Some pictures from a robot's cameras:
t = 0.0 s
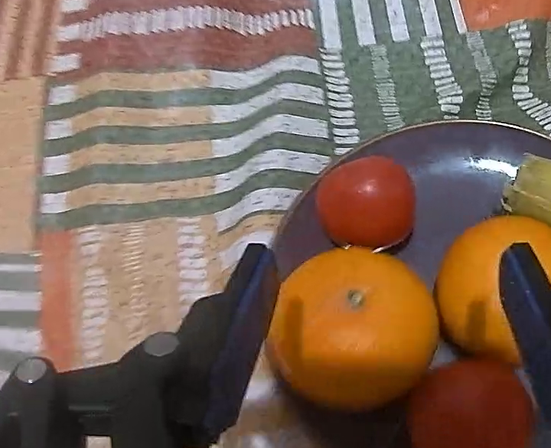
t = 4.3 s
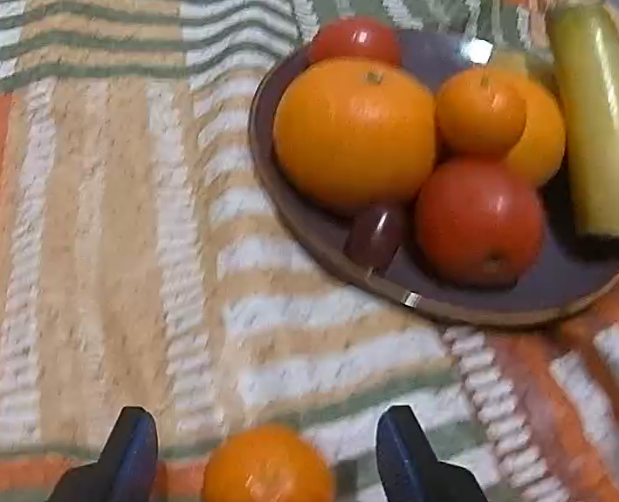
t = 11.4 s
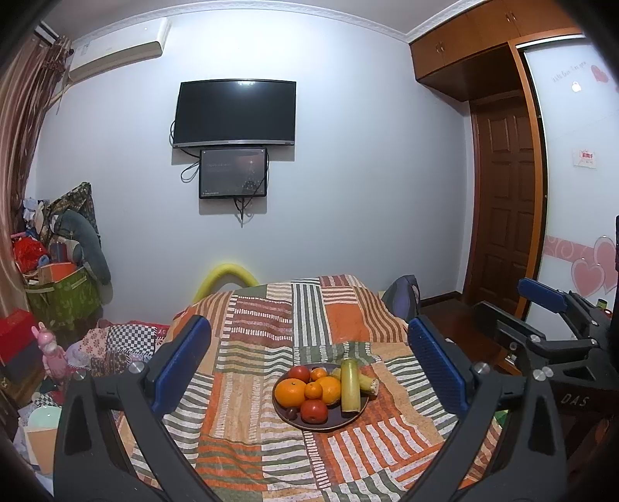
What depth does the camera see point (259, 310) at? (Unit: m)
0.680 m
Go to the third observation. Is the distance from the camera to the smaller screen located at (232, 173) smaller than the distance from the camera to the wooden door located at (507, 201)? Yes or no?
yes
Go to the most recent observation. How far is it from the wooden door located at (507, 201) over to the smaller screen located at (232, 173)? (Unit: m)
2.141 m
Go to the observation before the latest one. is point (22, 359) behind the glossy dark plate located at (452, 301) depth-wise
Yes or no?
no
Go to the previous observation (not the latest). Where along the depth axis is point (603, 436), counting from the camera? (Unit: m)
0.168 m
